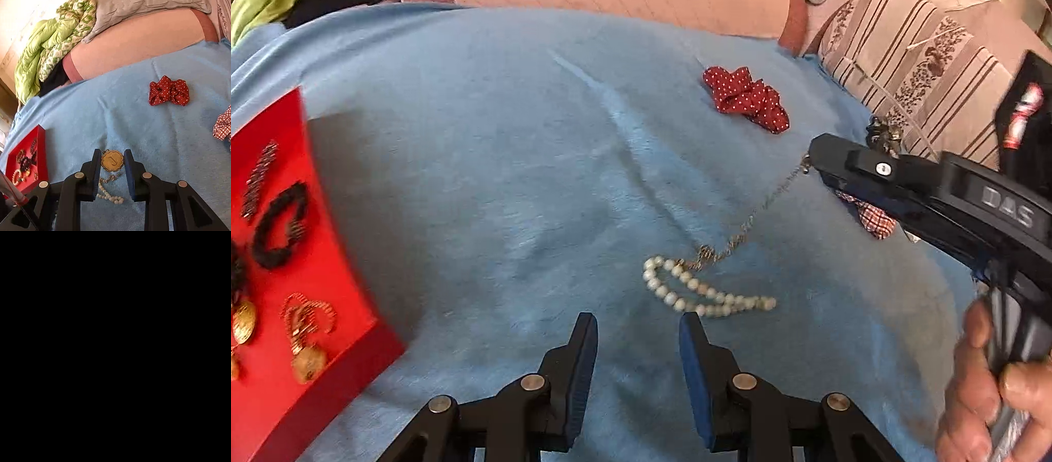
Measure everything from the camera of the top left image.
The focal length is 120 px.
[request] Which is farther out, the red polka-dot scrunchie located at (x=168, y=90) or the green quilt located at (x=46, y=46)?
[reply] green quilt
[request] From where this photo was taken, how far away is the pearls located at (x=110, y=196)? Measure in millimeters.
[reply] 153
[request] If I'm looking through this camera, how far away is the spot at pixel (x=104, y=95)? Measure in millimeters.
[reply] 359
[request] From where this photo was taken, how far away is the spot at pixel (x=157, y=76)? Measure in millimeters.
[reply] 312
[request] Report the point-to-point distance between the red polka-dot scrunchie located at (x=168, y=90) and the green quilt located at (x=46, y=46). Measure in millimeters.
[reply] 667
